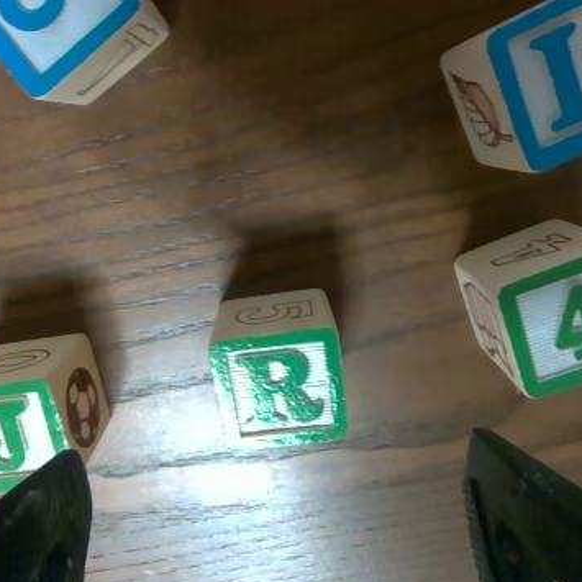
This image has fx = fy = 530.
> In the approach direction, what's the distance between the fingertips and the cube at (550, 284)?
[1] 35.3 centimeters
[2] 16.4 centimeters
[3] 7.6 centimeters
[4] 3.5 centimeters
[4] 3.5 centimeters
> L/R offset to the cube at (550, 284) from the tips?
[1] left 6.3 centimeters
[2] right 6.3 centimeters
[2] right 6.3 centimeters
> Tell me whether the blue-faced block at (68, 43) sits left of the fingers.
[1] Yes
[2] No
[1] Yes
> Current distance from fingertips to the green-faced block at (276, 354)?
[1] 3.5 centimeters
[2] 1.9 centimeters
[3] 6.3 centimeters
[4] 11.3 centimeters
[1] 3.5 centimeters
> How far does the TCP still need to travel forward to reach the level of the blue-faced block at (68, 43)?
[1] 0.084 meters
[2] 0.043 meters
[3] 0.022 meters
[2] 0.043 meters
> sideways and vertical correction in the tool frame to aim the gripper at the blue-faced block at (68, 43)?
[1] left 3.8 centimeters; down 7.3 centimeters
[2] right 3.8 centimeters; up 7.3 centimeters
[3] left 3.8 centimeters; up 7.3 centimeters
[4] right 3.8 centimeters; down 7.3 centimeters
[3] left 3.8 centimeters; up 7.3 centimeters
